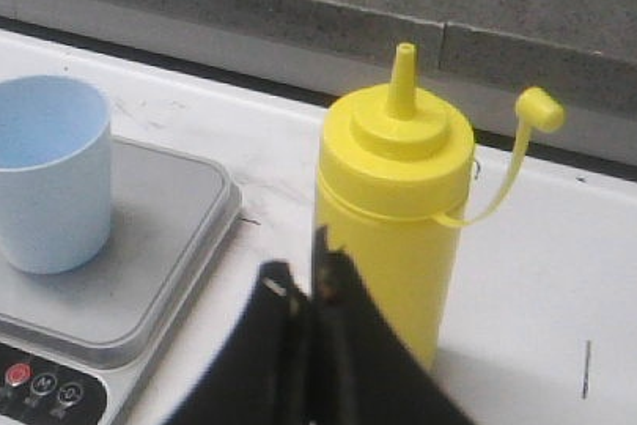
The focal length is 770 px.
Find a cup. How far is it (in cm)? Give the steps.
Pixel: (32, 139)
Opposite edges: (26, 78), (33, 271)
Span in the image = √((33 − 26)² + (271 − 78)²) = 193 px
True span ≈ 9.8 cm
Distance from the camera = focal length × true span ÷ span in the image = 770 × 9.8 ÷ 193 = 39.1 cm
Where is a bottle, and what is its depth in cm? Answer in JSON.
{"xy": [395, 167], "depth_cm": 29.2}
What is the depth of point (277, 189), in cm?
51.7
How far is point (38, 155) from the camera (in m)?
0.403
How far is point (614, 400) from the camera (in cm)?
39.7
